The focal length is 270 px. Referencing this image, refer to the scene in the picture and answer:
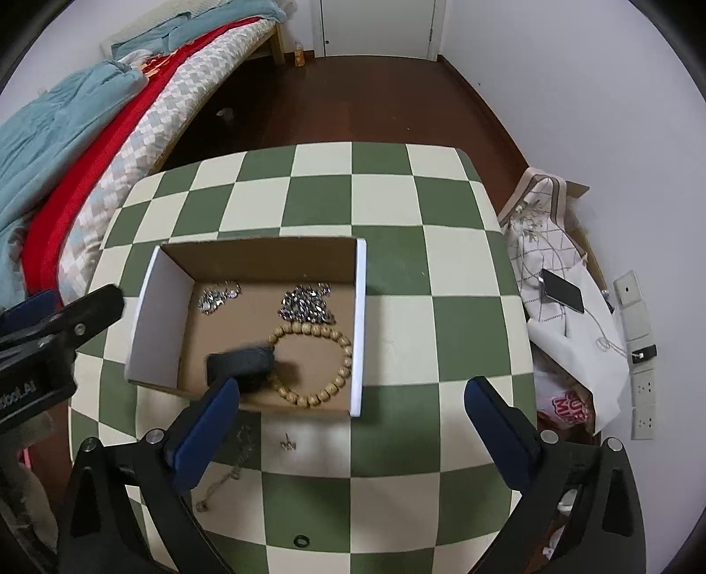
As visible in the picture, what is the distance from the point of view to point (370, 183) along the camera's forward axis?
0.967 feet

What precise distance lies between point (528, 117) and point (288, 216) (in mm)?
1104

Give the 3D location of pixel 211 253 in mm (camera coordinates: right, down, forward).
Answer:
(-115, -38, 201)

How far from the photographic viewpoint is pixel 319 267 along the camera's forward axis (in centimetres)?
22.1

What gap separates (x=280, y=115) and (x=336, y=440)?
4.503ft

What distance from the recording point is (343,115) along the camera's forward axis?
1045 mm

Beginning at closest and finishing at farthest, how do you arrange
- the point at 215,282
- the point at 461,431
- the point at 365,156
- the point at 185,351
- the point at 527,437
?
the point at 527,437 → the point at 461,431 → the point at 185,351 → the point at 215,282 → the point at 365,156

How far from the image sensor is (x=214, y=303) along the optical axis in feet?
0.786

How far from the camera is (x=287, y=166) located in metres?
0.309

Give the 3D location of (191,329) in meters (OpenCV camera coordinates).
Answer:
(-0.155, 0.028, 0.231)

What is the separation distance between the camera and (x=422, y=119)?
40.96 inches

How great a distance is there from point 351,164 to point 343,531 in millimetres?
386

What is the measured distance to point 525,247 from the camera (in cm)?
52.7

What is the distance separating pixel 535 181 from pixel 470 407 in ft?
2.058

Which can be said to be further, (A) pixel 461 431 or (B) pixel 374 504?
(A) pixel 461 431

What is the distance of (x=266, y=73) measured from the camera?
4.353 feet

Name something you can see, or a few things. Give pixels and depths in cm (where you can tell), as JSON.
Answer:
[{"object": "dark ring", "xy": [301, 540]}, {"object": "bead bracelet", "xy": [316, 358]}, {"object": "small silver chain", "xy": [216, 298]}, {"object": "heavier silver chain", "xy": [307, 303]}, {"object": "box", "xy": [360, 327], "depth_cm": 16.1}, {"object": "thin chain", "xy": [230, 473]}]

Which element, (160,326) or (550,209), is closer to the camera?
(160,326)
